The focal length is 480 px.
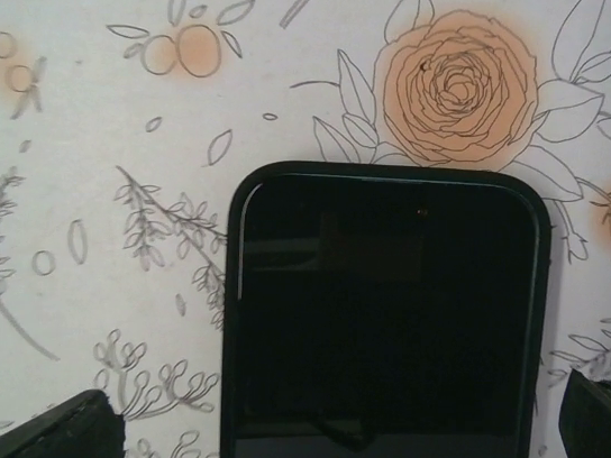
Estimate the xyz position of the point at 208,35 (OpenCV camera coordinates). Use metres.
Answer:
(-0.024, -0.048, 0.123)

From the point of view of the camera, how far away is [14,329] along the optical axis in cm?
13.5

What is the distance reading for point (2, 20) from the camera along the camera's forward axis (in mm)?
128

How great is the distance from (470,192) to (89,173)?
9.7 centimetres

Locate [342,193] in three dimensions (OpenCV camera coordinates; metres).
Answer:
(0.009, -0.009, 0.118)

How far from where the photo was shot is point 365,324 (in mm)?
122

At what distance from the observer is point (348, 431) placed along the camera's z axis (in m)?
0.125

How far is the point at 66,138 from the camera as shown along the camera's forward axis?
0.129 metres

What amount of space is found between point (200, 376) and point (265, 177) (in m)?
0.057

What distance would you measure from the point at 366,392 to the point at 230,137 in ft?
0.243

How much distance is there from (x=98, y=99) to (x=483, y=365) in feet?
0.391

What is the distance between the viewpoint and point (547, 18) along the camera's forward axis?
0.113 metres

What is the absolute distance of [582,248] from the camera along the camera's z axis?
117 mm

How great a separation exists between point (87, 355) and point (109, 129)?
6.1 centimetres

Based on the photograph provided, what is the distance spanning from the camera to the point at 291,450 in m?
0.127

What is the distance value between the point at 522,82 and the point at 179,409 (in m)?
0.123

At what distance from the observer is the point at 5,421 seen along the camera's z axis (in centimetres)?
13.8

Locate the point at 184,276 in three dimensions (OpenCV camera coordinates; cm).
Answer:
(-3.1, 1.3, 12.9)
